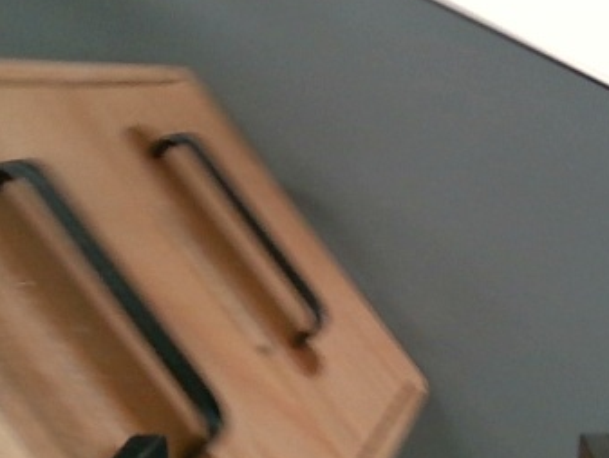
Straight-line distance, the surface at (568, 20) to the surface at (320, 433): 33.5 centimetres.
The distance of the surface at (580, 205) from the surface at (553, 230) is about 2.9 centimetres.
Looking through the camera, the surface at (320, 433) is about 44.3 centimetres away.
